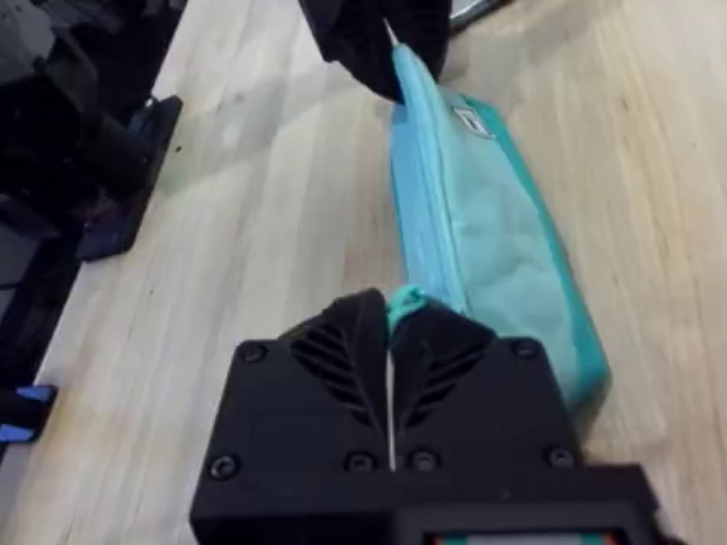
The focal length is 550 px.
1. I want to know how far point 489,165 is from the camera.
11.2 in
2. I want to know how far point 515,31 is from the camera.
16.1 in
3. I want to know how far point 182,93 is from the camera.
25.0 in
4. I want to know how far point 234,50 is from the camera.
24.7 in
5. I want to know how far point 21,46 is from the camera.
17.3 in
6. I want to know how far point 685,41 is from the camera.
13.0 in
